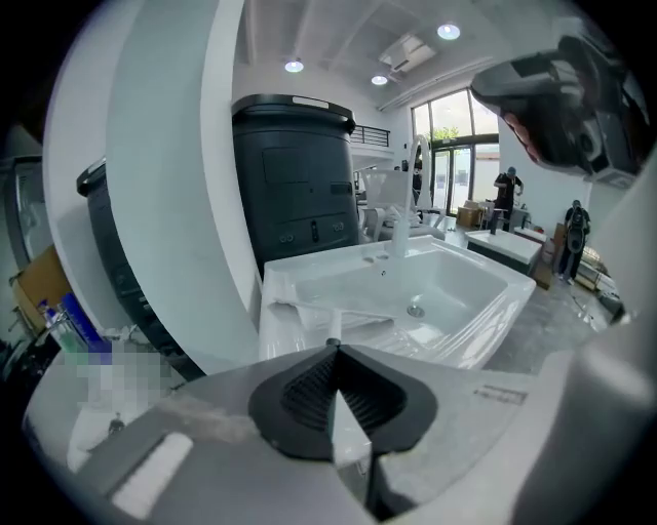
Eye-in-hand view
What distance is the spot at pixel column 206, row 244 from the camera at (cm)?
21 centimetres
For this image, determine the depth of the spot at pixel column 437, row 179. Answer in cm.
454 centimetres
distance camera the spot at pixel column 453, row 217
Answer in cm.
433 centimetres
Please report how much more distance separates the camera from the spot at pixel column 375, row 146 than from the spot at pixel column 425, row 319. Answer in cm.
466 centimetres
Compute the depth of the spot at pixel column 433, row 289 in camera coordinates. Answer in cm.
54 centimetres
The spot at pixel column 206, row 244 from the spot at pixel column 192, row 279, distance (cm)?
7 centimetres
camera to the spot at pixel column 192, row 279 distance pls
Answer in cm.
22 centimetres
